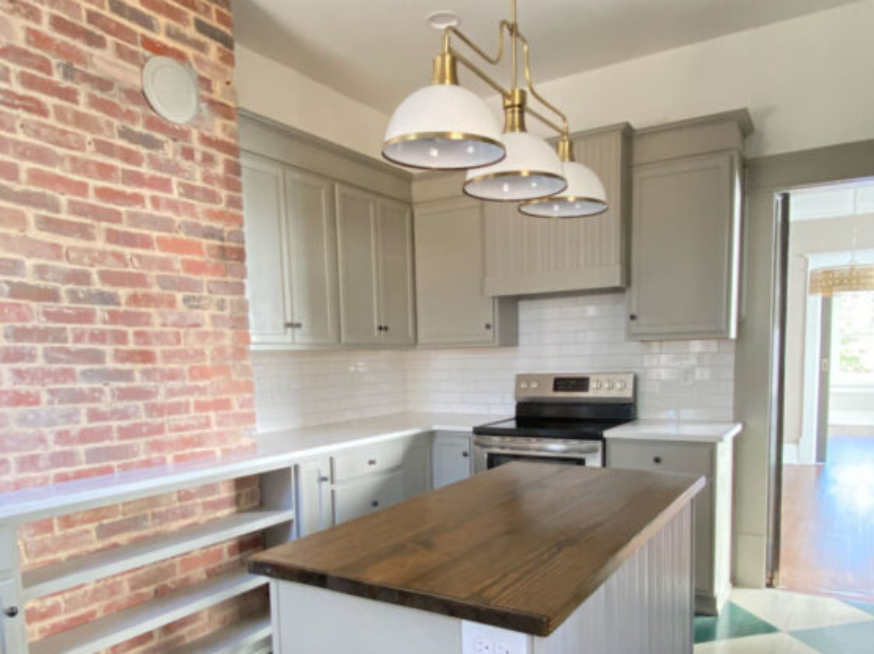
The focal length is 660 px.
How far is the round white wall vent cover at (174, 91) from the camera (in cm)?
260.4
